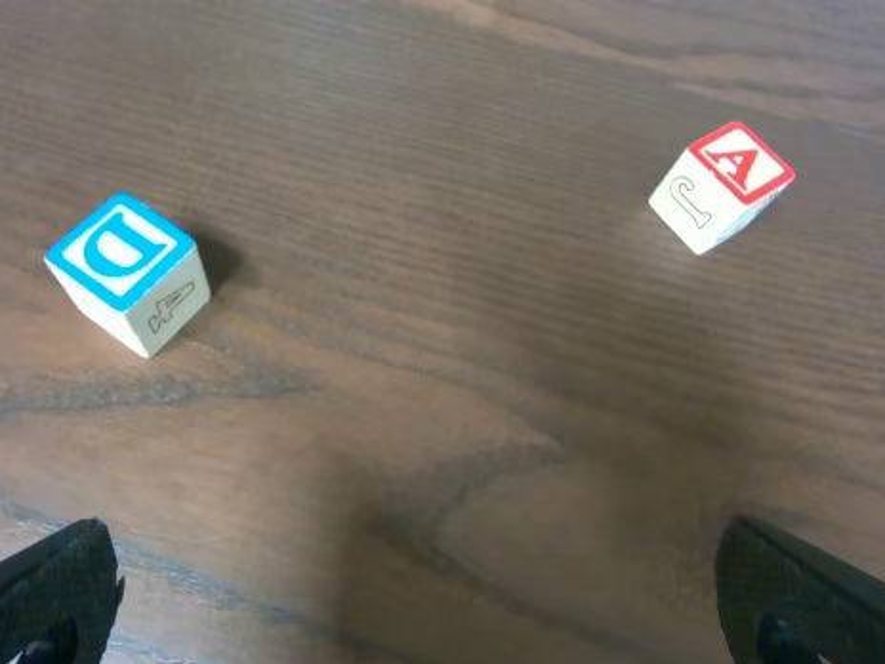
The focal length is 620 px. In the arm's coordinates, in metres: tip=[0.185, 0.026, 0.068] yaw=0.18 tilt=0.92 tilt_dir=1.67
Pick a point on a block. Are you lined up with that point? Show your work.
Block: pixel (727, 178)
Going straight down, the gripper lands at: (372, 608)
Offset right in the image ≈ 0.113 m
Offset up in the image ≈ 0.133 m
Image right, in the arm's axes = (cos(yaw), sin(yaw)) = (cos(0.18), sin(0.18)) = (0.984, 0.179)
Image up, in the arm's axes = (-sin(yaw), cos(yaw)) = (-0.179, 0.984)
Move = offset right × image right + offset up × image up = 0.113 × (0.984, 0.179) + 0.133 × (-0.179, 0.984) = (0.087, 0.151) m
Goal = tip + move = (0.185, 0.026) + (0.087, 0.151) = (0.272, 0.177) m
Length of the move = √(0.087² + 0.151²) = 0.174 m
Lined up (within 0.02 m)? 0.174 ≥ 0.02, so no
